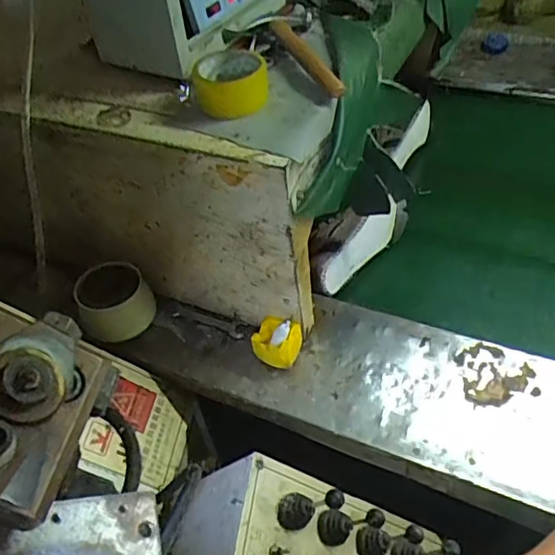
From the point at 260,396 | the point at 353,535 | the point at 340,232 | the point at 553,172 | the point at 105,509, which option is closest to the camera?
the point at 105,509

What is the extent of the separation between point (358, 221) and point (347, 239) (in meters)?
0.048

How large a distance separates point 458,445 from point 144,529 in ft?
1.727

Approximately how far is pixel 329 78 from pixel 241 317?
0.407 m

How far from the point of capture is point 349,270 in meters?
1.024

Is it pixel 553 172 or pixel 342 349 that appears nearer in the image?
pixel 342 349

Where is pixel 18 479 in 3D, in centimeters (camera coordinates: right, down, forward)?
(-13.6, 10.6, 29.9)

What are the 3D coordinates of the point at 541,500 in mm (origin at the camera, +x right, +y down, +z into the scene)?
(334, 281, 717)

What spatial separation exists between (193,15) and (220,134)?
22.9 cm

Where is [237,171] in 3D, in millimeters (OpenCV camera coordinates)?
(-50, -132, 705)

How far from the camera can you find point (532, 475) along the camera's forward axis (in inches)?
29.09

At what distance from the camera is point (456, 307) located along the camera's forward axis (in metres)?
1.041

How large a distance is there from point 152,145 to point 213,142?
88 millimetres

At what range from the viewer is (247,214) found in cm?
75.0

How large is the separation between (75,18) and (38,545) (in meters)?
0.811

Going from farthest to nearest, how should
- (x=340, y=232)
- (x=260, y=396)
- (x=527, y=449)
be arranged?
(x=340, y=232) > (x=260, y=396) > (x=527, y=449)

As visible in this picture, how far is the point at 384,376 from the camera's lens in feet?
2.799

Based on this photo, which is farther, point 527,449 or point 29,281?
point 29,281

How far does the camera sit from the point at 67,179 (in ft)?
2.874

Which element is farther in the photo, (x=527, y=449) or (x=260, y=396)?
(x=260, y=396)

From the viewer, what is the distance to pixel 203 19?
84.5 centimetres

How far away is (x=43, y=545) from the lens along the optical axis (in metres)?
0.339

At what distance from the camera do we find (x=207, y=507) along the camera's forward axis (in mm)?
703
